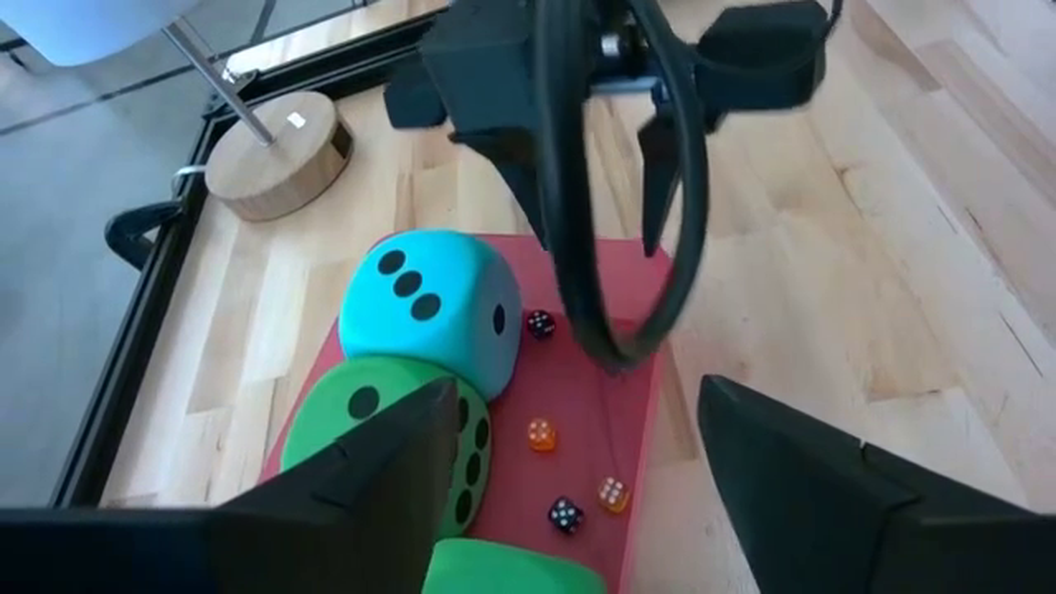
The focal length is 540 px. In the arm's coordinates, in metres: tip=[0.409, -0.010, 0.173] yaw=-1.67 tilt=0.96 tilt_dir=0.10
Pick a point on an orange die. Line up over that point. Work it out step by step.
Orange die: at (540, 429)
Where the gripper would land: (659, 546)
Offset right in the image ~ -0.057 m
Offset up in the image ~ 0.062 m
Image right, in the arm's axes = (cos(yaw), sin(yaw)) = (cos(-1.67), sin(-1.67)) = (-0.099, -0.995)
Image up, in the arm's axes = (-sin(yaw), cos(yaw)) = (0.995, -0.099)
Move = offset right * image right + offset up * image up = -0.057 * (-0.099, -0.995) + 0.062 * (0.995, -0.099) = (0.067, 0.051) m
New position = tip + move = (0.409, -0.010) + (0.067, 0.051) = (0.476, 0.041) m
Distance to move = sqrt(0.067**2 + 0.051**2) = 0.084 m
Lined up before moving (within 0.02 m)? 0.084 >= 0.02, so no
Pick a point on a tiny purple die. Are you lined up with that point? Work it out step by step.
Tiny purple die: at (540, 322)
Where the gripper would land: (659, 546)
Offset right in the image ~ -0.056 m
Offset up in the image ~ 0.130 m
Image right, in the arm's axes = (cos(yaw), sin(yaw)) = (cos(-1.67), sin(-1.67)) = (-0.099, -0.995)
Image up, in the arm's axes = (-sin(yaw), cos(yaw)) = (0.995, -0.099)
Move = offset right * image right + offset up * image up = -0.056 * (-0.099, -0.995) + 0.130 * (0.995, -0.099) = (0.135, 0.043) m
New position = tip + move = (0.409, -0.010) + (0.135, 0.043) = (0.544, 0.033) m
Distance to move = sqrt(0.135**2 + 0.043**2) = 0.142 m
Lined up (within 0.02 m)? 0.142 >= 0.02, so no
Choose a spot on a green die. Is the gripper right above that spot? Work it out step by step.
Green die: at (368, 381)
Where the gripper would land: (659, 546)
Offset right in the image ~ -0.124 m
Offset up in the image ~ 0.066 m
Image right, in the arm's axes = (cos(yaw), sin(yaw)) = (cos(-1.67), sin(-1.67)) = (-0.099, -0.995)
Image up, in the arm's axes = (-sin(yaw), cos(yaw)) = (0.995, -0.099)
Move = offset right * image right + offset up * image up = -0.124 * (-0.099, -0.995) + 0.066 * (0.995, -0.099) = (0.078, 0.117) m
New position = tip + move = (0.409, -0.010) + (0.078, 0.117) = (0.487, 0.107) m
Distance to move = sqrt(0.078**2 + 0.117**2) = 0.141 m
Lined up (within 0.02 m)? 0.141 >= 0.02, so no
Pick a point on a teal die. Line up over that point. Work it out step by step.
Teal die: at (431, 307)
Where the gripper would land: (659, 546)
Offset right in the image ~ -0.095 m
Offset up in the image ~ 0.104 m
Image right, in the arm's axes = (cos(yaw), sin(yaw)) = (cos(-1.67), sin(-1.67)) = (-0.099, -0.995)
Image up, in the arm's axes = (-sin(yaw), cos(yaw)) = (0.995, -0.099)
Move = offset right * image right + offset up * image up = -0.095 * (-0.099, -0.995) + 0.104 * (0.995, -0.099) = (0.113, 0.084) m
New position = tip + move = (0.409, -0.010) + (0.113, 0.084) = (0.522, 0.074) m
Distance to move = sqrt(0.113**2 + 0.084**2) = 0.141 m
Lined up before moving (within 0.02 m)? 0.141 >= 0.02, so no
